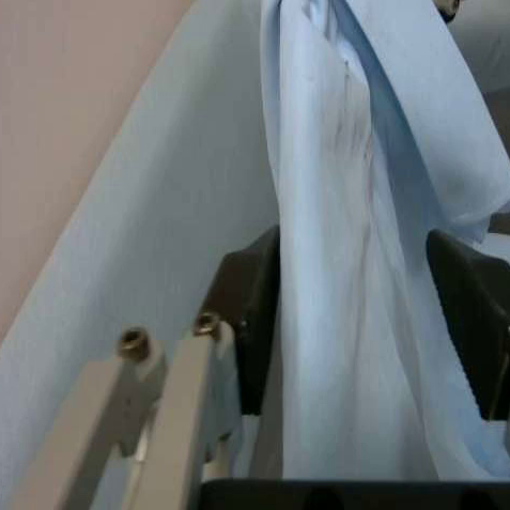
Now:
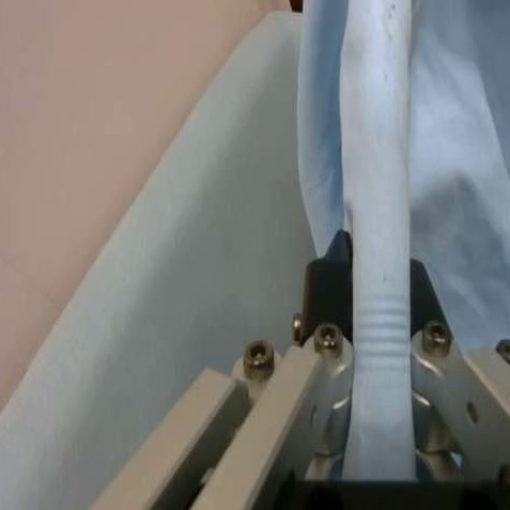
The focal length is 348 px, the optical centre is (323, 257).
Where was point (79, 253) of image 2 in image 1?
[19, 273]
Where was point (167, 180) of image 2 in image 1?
[110, 179]
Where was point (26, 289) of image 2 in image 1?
out of view
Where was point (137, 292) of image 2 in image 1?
[84, 307]
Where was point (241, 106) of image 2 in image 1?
[188, 85]
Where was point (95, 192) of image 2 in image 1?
[30, 204]
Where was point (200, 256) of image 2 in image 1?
[154, 256]
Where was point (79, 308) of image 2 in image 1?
[19, 335]
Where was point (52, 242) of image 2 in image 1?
out of view
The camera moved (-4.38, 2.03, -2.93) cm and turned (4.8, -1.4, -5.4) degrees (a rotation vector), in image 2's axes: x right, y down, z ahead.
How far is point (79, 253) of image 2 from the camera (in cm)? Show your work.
In image 1: (19, 273)
Lens distortion: small
Corrected for the turn = (19, 273) rotated by (-4.8, 1.4, 5.4) degrees = (31, 274)
Parallax in x = 31 - 79 = -48 px
Pixels from centre = 31 - 323 = -292 px
Depth = (focal length × move right - pixels from centre × move ahead) / parallax = (348 × (-4.38) - (-292) × (-2.93)) / (-48) = (-1524.24 - 855.56) / (-48) = -2379.8 / (-48) = 49.6 cm
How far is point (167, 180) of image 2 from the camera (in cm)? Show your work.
In image 1: (110, 179)
Lens distortion: small, but non-square pixels can throw off triangulation
Estimated depth ≈ 54.6 cm
